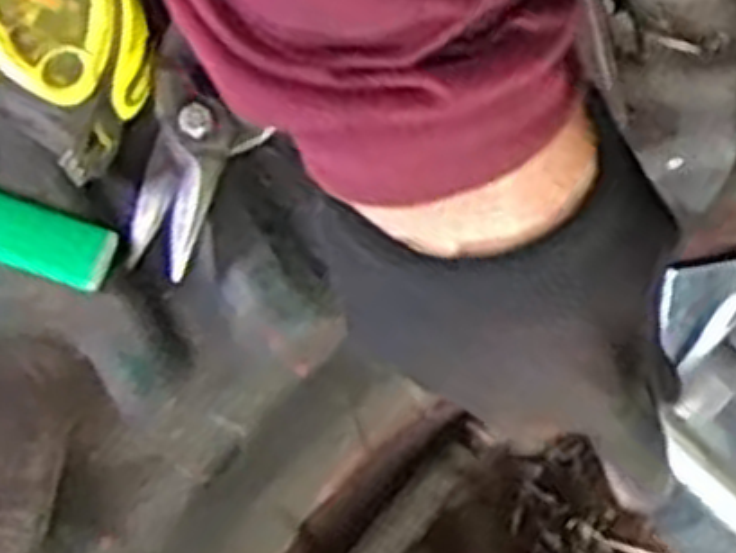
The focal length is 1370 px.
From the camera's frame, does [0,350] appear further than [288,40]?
Yes

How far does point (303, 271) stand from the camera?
19.35 inches

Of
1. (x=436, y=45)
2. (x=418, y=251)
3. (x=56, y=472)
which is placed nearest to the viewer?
(x=436, y=45)

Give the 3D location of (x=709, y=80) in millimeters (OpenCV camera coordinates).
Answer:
(130, -74, 513)

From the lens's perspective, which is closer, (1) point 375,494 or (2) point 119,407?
(2) point 119,407

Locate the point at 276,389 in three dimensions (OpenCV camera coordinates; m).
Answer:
(-0.033, 0.041, 0.496)

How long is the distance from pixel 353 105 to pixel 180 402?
183 mm

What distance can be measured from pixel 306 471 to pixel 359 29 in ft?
0.957

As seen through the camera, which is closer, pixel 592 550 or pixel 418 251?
pixel 418 251

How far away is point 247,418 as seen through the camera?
1.611ft

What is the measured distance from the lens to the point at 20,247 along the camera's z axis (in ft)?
1.600

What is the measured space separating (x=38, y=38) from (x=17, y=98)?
0.024 m

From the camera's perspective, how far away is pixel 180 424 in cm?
48.2

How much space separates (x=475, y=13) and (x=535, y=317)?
0.293ft

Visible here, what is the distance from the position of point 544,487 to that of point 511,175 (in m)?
0.286

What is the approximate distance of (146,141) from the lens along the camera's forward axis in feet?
1.640

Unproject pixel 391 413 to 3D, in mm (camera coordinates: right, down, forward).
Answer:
(10, 60, 599)

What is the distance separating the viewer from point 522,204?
1.191 ft

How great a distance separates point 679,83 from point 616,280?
0.527 ft

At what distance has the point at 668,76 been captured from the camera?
513mm

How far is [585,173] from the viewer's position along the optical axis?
14.39 inches

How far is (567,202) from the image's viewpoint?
366mm

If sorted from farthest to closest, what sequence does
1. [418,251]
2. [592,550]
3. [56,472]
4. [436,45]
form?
[592,550] > [56,472] > [418,251] > [436,45]
